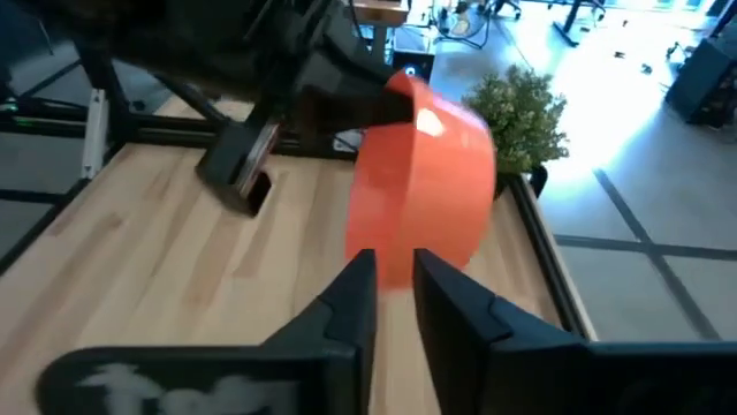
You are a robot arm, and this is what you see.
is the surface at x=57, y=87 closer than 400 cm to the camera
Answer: yes
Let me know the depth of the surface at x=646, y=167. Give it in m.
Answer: 2.30 m
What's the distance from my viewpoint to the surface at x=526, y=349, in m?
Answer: 0.05 m
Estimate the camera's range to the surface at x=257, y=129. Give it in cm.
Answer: 19 cm
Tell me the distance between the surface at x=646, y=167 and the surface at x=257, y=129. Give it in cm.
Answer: 278 cm
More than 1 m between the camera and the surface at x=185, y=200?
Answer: no
